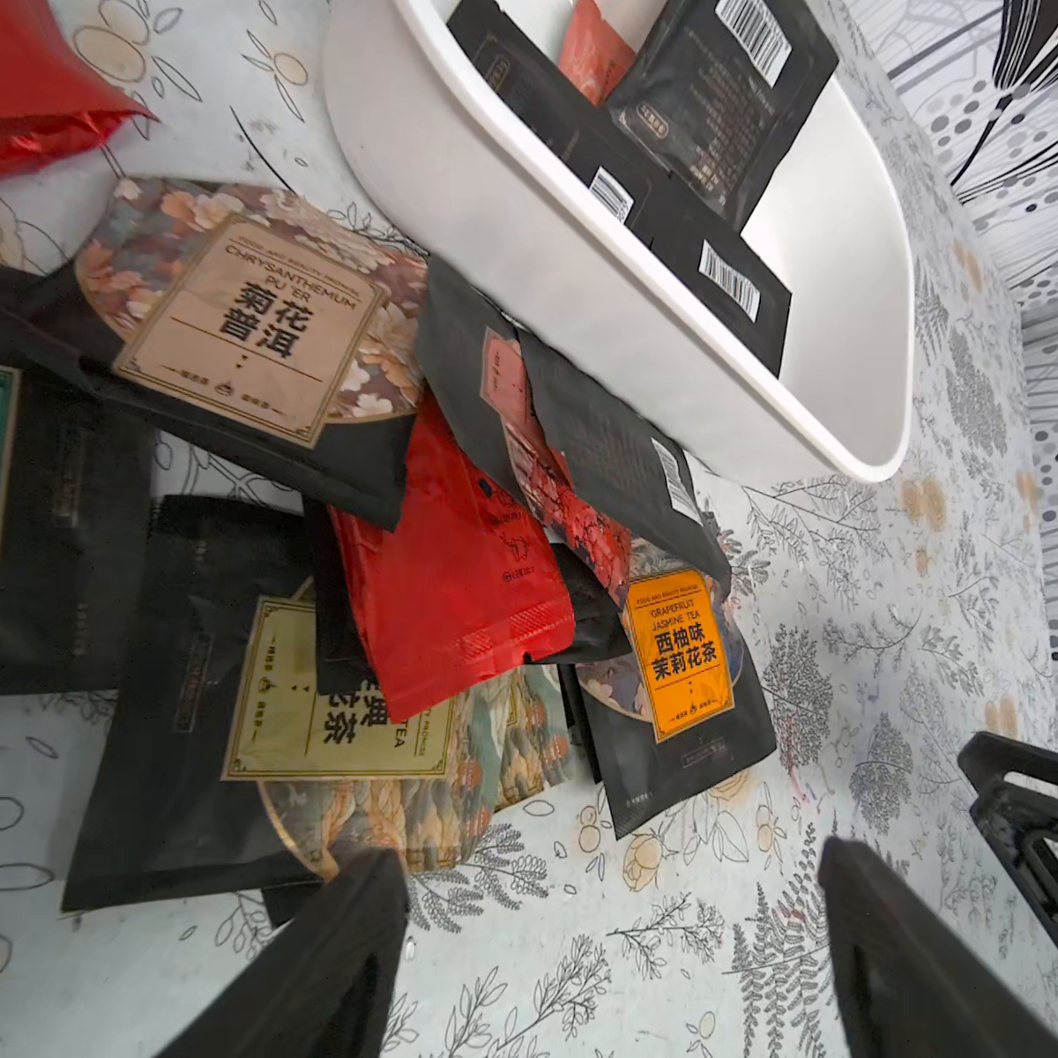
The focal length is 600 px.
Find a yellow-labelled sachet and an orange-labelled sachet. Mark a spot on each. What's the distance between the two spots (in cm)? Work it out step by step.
Yellow-labelled sachet: at (303, 724), depth ≈ 13.6 cm
Orange-labelled sachet: at (680, 682), depth ≈ 20.1 cm
Difference in the image plane ≈ 9.5 cm
Depth difference = 20.1 - 13.6 = 6.5 cm
Straight-line distance = √(difference in the image plane² + depth difference²) = √(9.5² + 6.5²) = 11.5 cm
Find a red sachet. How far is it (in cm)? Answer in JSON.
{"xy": [452, 588], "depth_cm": 13.9}
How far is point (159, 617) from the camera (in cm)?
12.4
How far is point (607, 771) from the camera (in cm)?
18.3
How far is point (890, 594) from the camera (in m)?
0.37
